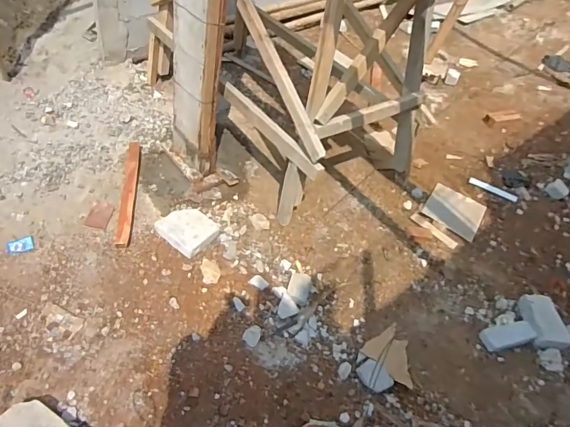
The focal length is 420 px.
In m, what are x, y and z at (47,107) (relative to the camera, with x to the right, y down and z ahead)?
(-1.442, -0.643, 2.362)

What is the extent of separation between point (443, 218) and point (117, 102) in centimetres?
199.4

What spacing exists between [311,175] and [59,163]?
134.4 cm

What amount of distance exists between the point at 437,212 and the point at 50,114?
7.340ft

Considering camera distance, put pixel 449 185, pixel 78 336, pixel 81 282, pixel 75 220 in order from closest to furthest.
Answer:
pixel 78 336 < pixel 81 282 < pixel 75 220 < pixel 449 185

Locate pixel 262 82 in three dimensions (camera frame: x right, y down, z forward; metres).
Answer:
(-0.159, -0.844, 2.709)

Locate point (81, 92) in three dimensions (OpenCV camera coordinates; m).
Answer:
(-1.305, -0.777, 2.527)

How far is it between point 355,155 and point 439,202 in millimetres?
503

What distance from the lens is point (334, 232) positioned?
207.3cm

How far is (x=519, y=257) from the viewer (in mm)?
2225

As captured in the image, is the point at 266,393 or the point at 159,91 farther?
the point at 159,91

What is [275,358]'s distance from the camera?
1631mm

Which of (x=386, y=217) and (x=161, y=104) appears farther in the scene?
(x=161, y=104)

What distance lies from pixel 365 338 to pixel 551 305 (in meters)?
0.80

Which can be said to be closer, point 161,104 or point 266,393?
point 266,393

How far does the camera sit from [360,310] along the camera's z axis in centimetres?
184.0

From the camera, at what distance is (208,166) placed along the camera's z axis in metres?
2.14

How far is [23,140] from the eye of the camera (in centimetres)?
216.7

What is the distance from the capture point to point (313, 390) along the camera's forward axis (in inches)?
62.20

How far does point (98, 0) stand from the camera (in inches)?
95.73

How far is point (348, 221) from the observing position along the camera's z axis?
6.954ft

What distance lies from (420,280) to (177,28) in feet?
4.95

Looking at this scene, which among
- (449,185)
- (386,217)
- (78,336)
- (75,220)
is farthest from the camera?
(449,185)
